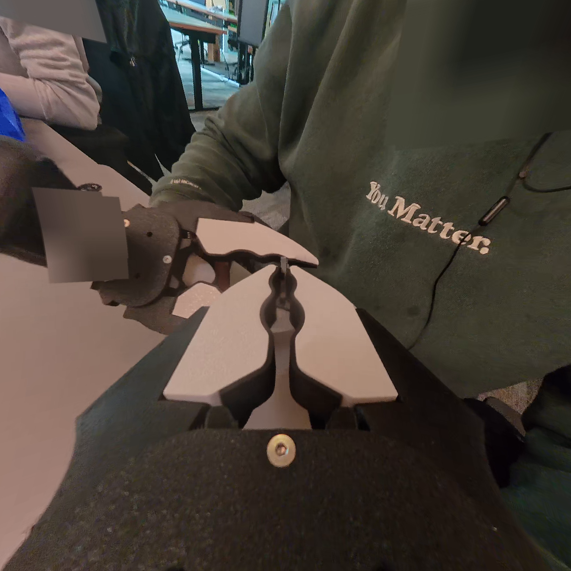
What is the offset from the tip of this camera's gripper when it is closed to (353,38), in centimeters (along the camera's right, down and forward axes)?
(6.2, -21.1, 7.0)

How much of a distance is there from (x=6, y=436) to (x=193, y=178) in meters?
0.298

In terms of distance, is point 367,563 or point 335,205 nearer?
point 367,563

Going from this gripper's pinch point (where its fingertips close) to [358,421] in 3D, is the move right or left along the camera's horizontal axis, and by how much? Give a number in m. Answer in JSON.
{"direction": "right", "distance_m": 0.019}

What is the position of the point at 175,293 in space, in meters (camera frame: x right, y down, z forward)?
(-0.079, 0.006, 0.172)

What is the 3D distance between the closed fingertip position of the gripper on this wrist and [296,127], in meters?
0.235

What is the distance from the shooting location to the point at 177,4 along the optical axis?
3.662 m

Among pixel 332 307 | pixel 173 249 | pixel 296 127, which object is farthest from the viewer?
pixel 296 127

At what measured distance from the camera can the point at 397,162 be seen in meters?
0.211

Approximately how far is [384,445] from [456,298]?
0.205 meters

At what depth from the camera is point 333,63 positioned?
8.96 inches

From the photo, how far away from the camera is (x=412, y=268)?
22.1cm

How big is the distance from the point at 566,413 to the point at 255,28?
2220mm

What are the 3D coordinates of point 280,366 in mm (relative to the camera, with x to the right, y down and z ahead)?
(-5, 91, 270)

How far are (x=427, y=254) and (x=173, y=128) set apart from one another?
39.41 inches

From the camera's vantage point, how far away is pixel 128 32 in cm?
68.2

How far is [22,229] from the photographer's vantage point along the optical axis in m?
0.094

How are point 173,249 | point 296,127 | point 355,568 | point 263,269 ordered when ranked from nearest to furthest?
1. point 355,568
2. point 263,269
3. point 173,249
4. point 296,127

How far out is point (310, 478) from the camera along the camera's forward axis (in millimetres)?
45

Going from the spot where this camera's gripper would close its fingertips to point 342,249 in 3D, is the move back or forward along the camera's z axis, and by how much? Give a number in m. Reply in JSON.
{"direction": "forward", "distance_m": 0.119}

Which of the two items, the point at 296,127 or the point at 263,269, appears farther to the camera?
the point at 296,127

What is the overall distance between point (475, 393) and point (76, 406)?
14.63 inches

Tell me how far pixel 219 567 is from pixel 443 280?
0.234 metres

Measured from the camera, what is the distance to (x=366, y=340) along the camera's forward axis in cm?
8.1

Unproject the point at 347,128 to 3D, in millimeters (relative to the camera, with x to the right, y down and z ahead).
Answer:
(61, -155, 236)

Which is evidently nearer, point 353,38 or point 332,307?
point 332,307

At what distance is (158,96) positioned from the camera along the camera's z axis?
2.571ft
